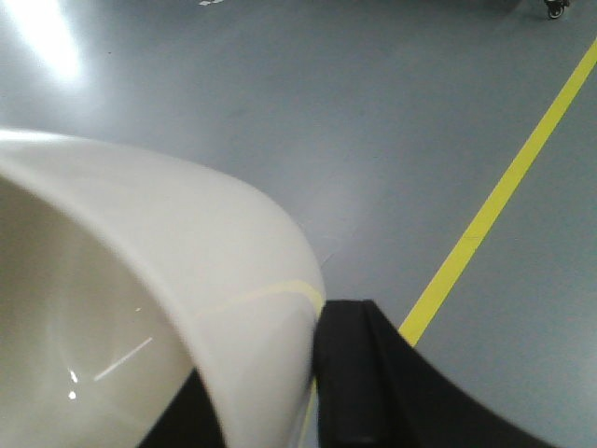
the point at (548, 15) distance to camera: 203.9cm
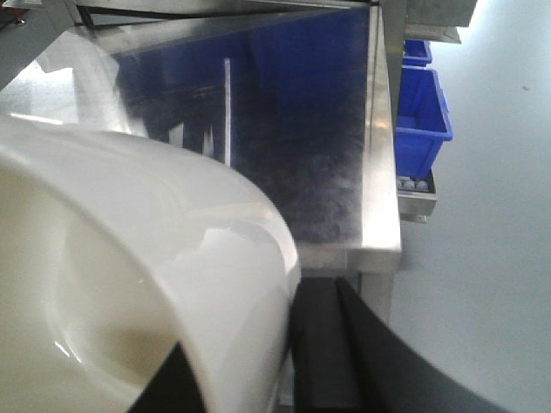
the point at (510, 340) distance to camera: 106.2cm
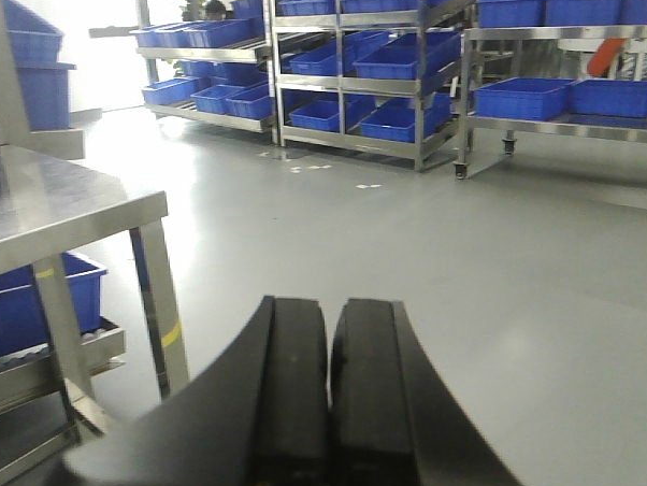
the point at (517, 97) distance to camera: 286.7cm
